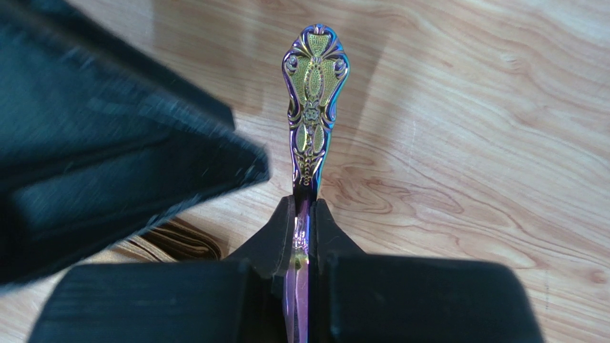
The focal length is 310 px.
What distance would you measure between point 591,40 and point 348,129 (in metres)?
0.110

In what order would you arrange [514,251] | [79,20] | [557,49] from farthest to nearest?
1. [514,251]
2. [557,49]
3. [79,20]

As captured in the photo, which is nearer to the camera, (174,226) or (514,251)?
(514,251)

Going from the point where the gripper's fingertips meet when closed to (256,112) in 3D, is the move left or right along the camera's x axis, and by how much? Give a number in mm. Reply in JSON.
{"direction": "left", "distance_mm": 24}

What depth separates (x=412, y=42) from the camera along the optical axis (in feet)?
0.473

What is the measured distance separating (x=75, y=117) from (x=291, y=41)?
0.108 meters

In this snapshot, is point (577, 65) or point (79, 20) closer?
point (79, 20)

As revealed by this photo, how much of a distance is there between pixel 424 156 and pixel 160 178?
0.419 feet

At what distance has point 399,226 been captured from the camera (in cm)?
17.6

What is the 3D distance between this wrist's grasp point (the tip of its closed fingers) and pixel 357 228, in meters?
0.049

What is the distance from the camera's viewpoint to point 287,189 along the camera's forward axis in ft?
0.594

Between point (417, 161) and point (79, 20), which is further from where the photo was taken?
point (417, 161)

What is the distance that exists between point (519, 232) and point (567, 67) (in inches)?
3.33

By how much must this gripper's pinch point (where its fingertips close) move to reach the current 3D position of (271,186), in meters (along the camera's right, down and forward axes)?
(-0.017, -0.008, 0.032)

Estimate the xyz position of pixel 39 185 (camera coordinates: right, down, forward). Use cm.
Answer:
(-6.5, 0.4, 7.6)

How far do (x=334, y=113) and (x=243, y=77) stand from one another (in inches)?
2.43

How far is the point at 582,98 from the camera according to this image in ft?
0.457

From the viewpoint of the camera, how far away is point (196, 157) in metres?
0.092

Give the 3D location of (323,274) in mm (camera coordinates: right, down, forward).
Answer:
(3, 14, 41)

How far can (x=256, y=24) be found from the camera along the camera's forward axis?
15.4 cm

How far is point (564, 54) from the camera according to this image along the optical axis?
135mm

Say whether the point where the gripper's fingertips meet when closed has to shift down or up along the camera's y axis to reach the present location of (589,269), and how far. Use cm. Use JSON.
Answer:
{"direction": "down", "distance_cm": 3.6}

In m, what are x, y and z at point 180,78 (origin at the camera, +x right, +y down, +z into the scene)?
(-0.054, -0.041, 0.137)

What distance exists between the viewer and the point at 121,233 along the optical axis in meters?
0.084

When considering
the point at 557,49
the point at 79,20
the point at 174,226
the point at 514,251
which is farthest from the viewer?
the point at 174,226

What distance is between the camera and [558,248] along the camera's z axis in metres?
0.163

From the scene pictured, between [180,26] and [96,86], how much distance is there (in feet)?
0.343
